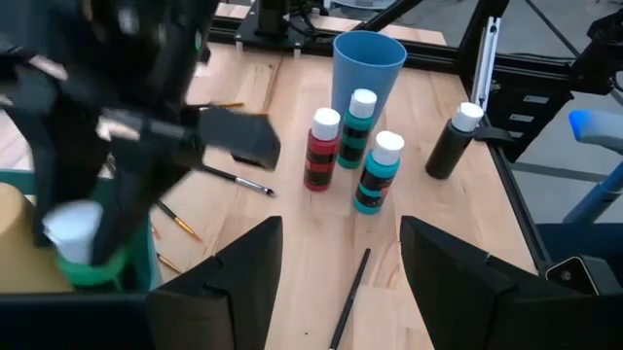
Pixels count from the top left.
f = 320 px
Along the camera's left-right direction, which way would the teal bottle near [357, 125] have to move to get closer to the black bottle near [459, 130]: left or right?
right
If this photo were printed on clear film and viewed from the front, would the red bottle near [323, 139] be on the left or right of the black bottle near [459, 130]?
left
